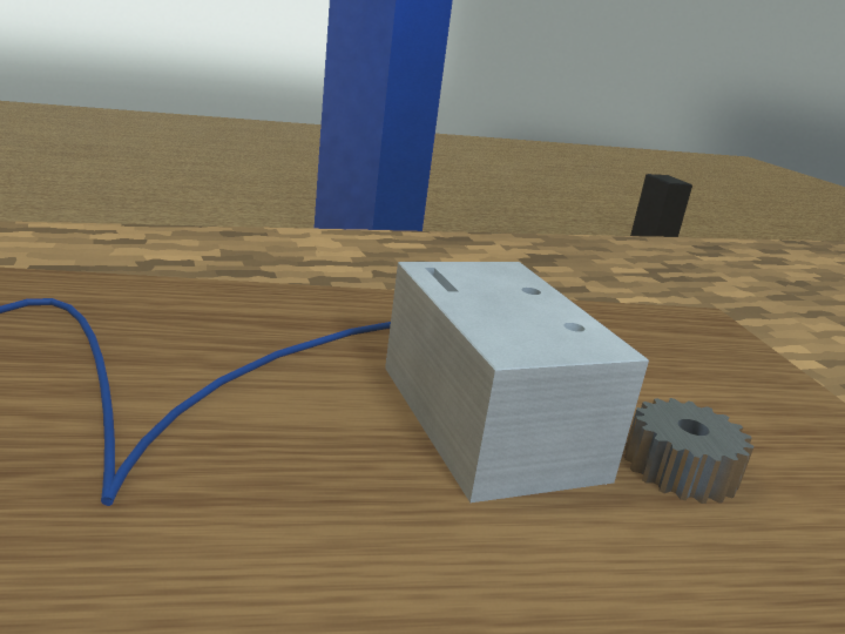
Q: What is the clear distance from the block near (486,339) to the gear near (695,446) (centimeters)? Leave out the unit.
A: 1.3
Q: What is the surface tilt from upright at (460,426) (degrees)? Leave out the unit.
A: 0
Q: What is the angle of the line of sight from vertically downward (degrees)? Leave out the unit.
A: 67
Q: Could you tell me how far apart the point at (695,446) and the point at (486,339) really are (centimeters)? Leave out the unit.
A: 9.7
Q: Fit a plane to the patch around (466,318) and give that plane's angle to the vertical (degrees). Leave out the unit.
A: 90
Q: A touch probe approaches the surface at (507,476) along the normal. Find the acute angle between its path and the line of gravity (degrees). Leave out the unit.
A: 90
